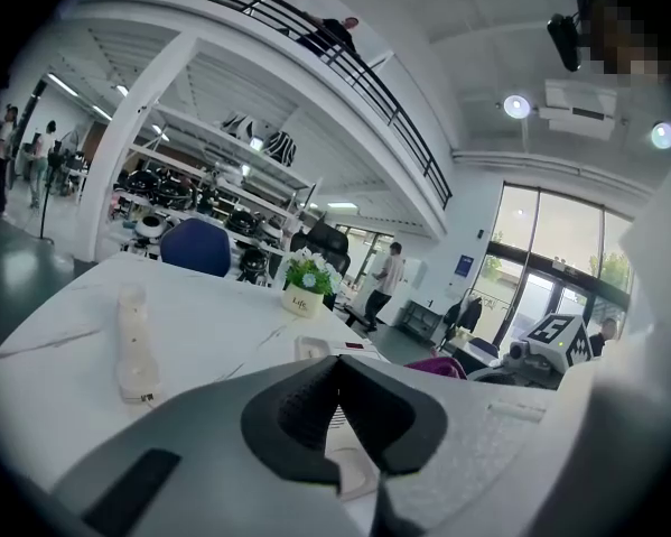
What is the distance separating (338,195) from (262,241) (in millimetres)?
2831

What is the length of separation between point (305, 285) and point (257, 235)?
1.66 metres

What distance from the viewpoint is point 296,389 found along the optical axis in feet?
0.23

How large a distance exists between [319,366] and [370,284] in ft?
14.07

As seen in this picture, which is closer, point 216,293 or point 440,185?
point 216,293

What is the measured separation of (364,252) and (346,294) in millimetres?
1416

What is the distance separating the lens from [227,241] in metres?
0.97

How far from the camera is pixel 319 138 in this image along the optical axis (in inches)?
91.37

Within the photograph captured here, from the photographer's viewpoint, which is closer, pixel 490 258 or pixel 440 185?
pixel 490 258

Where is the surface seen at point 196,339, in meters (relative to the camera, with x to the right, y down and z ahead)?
(-0.226, 0.114, 0.219)

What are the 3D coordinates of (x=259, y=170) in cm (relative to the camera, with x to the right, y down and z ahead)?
(-99.8, -127.7, 193.8)

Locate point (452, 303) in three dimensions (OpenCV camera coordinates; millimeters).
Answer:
(2403, 718, 3049)

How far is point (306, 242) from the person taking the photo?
1.18m

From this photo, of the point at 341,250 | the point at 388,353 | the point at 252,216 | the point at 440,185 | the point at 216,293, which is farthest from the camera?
the point at 440,185

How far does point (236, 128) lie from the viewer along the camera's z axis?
1.22 meters

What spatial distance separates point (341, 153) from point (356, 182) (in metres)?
0.91

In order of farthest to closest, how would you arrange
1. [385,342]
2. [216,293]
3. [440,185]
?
[440,185] > [385,342] > [216,293]

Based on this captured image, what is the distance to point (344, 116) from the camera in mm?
1545

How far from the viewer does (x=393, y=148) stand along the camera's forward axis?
194.5 centimetres

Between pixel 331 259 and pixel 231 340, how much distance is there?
1.07 metres

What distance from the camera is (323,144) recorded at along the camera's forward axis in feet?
8.07

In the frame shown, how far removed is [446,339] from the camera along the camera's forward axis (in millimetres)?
2901

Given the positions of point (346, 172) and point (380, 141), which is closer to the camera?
point (380, 141)
